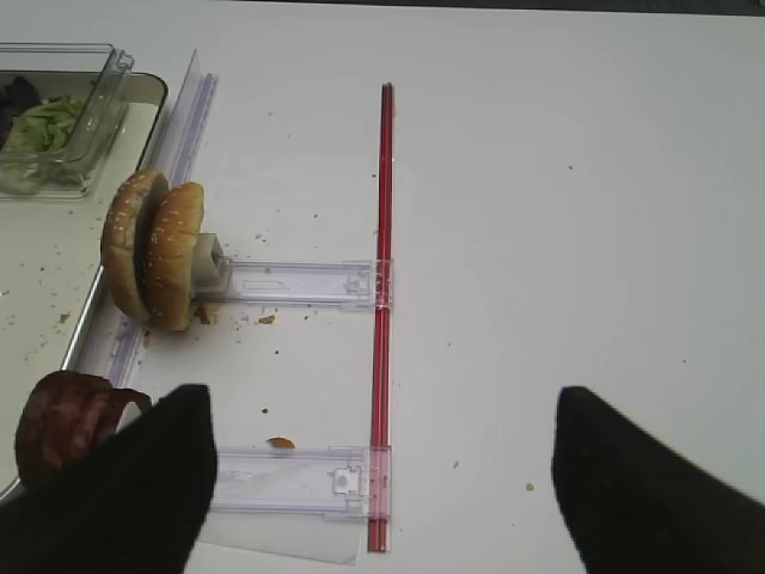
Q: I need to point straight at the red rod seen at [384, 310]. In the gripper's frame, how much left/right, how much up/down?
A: right: 0.1cm / down: 9.9cm
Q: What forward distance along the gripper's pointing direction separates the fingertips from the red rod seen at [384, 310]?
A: 26.1cm
